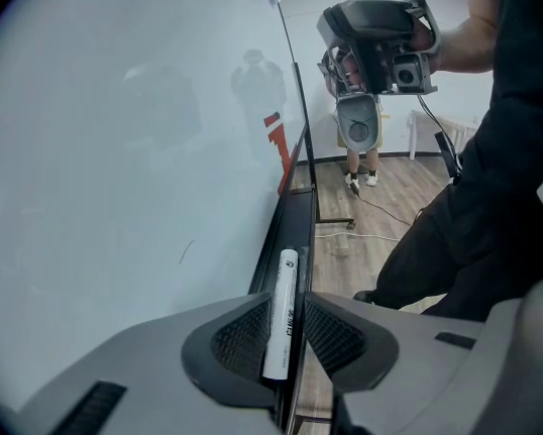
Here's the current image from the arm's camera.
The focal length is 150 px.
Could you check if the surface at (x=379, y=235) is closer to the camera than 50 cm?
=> no
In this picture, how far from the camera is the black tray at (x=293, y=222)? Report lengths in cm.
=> ~20.1 cm
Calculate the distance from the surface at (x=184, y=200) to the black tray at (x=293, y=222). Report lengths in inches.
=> ~5.7 in
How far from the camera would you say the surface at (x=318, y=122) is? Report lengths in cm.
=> ~183.1 cm
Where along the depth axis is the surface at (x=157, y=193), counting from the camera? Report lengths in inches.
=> ~2.6 in
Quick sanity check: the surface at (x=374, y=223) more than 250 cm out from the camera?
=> no
